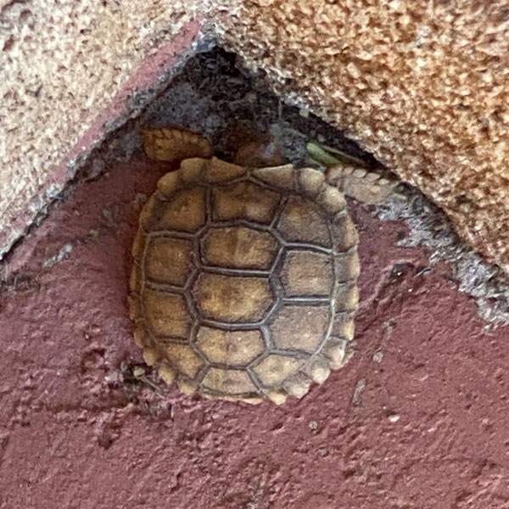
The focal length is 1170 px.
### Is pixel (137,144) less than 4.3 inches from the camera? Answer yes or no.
No

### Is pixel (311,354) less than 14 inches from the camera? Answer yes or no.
Yes

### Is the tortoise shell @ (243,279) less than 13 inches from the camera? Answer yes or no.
Yes

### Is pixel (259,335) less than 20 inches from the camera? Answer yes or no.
Yes

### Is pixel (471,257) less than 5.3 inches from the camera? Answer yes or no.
No

